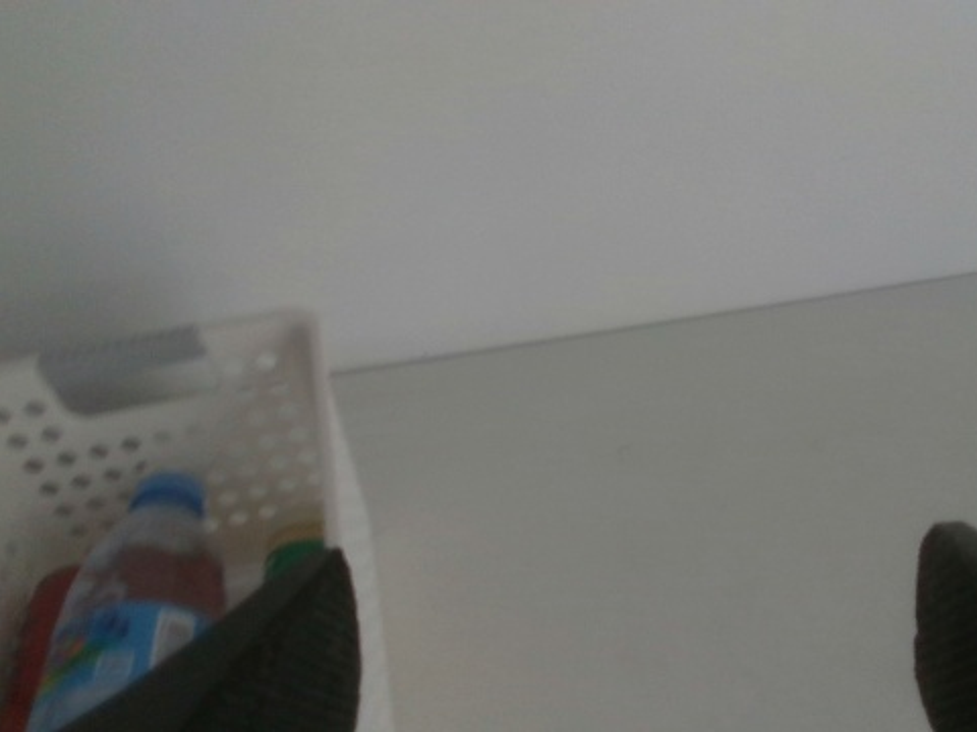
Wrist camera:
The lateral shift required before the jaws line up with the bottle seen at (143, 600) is 20 centimetres left.
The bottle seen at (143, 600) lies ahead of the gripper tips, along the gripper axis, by 23 centimetres.
